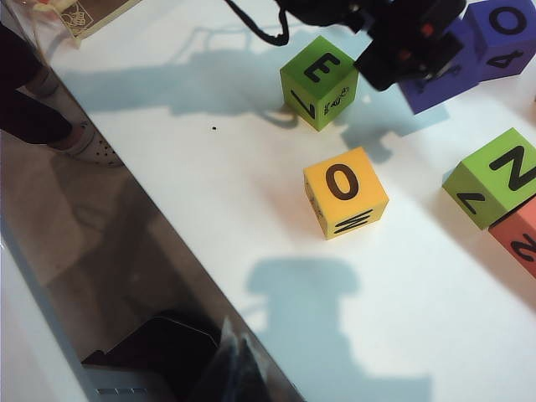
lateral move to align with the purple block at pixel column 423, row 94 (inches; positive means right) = 4.5
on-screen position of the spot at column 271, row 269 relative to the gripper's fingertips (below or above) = above
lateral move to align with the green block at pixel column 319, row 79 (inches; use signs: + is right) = 1.7
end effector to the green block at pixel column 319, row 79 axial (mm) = 269
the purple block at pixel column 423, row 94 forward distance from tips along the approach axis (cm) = 22.0
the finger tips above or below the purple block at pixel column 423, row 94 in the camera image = below
